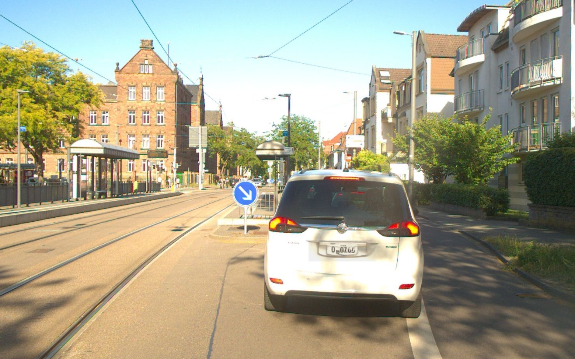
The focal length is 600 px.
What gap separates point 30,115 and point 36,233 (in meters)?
37.5

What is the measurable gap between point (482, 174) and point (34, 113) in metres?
39.3

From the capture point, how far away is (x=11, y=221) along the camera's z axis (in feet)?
62.5

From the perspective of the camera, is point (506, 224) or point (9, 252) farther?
point (506, 224)

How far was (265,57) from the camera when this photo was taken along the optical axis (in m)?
21.3

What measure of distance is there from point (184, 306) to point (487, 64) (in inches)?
1229

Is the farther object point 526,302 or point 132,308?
point 526,302

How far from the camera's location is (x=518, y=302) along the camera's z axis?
774cm

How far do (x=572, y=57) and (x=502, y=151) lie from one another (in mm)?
5050

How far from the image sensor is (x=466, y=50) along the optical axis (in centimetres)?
3645

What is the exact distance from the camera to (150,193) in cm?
4487

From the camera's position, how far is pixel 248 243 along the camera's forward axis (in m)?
14.7

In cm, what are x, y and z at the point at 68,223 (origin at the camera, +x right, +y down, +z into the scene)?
(-750, 143, 2079)

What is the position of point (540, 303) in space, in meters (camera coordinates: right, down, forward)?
(3.32, 1.55, 7.66)

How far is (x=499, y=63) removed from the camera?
111 ft

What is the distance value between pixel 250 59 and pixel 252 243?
869cm

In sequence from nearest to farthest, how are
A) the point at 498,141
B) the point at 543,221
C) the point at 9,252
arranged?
1. the point at 9,252
2. the point at 543,221
3. the point at 498,141

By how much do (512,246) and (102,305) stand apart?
9037mm

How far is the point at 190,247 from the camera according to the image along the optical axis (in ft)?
43.3

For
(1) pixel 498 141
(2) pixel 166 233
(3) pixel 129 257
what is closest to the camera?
(3) pixel 129 257

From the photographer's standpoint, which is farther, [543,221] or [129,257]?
[543,221]

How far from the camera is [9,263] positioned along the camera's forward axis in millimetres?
10992

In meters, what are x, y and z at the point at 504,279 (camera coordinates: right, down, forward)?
(3.61, 1.59, 9.77)
